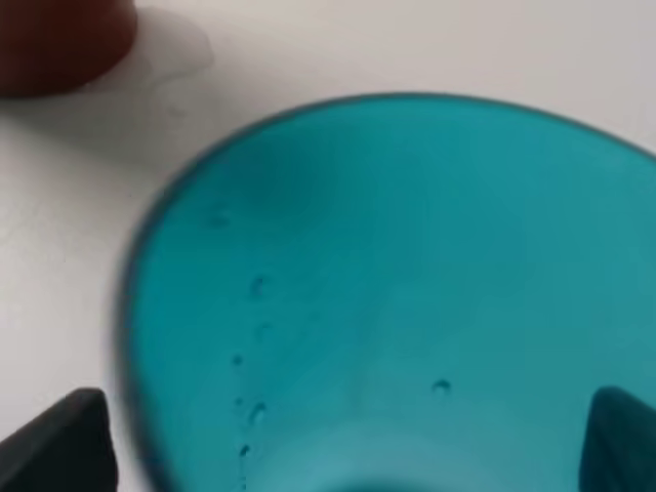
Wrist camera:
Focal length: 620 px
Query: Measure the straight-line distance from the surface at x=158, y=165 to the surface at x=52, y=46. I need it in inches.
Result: 1.9
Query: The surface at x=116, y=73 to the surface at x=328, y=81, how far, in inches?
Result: 2.8
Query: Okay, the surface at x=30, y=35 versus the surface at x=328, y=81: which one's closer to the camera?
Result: surface at x=30, y=35
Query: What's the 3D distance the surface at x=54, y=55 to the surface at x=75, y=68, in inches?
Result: 0.3
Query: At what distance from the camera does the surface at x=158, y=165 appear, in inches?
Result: 7.4
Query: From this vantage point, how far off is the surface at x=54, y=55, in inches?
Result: 7.6
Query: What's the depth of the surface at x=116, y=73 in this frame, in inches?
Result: 8.2
